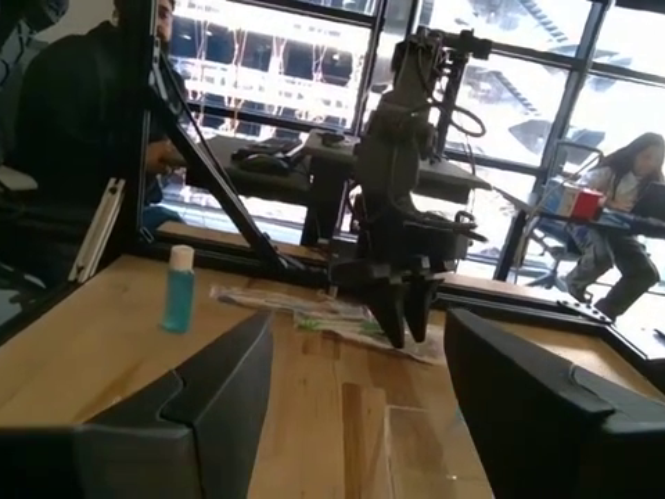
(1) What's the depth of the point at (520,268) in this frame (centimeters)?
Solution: 288.5 cm
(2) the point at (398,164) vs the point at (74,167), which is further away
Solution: the point at (74,167)
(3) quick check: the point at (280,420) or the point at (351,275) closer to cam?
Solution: the point at (280,420)
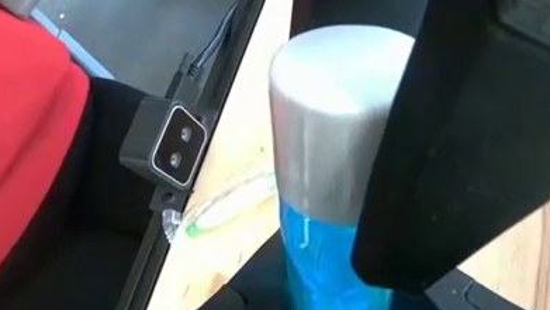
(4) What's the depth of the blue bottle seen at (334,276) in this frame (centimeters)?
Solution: 6.7 cm
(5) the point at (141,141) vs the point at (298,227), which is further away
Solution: the point at (141,141)
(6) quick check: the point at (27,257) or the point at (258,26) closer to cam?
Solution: the point at (258,26)
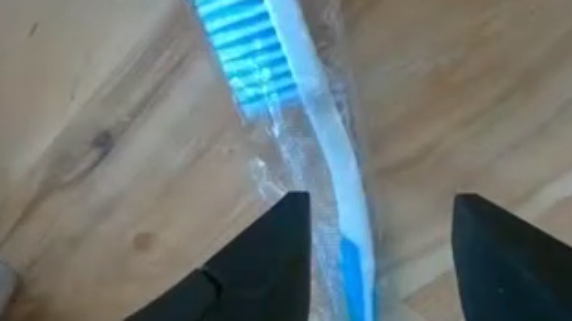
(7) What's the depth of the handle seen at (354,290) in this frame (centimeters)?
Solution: 13.7 cm
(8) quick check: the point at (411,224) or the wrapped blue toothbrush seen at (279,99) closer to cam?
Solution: the wrapped blue toothbrush seen at (279,99)
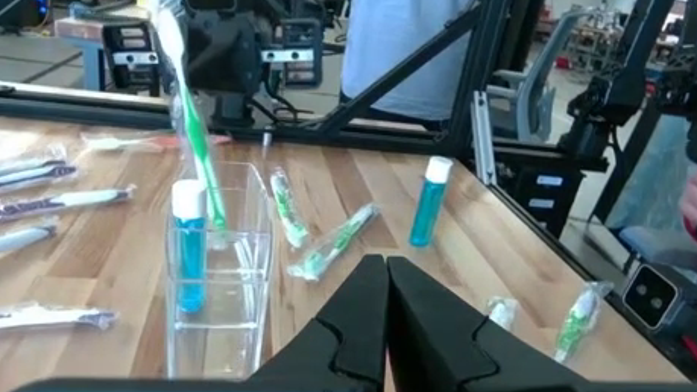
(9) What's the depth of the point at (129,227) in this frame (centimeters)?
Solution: 50.1 cm
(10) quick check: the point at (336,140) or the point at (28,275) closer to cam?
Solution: the point at (28,275)
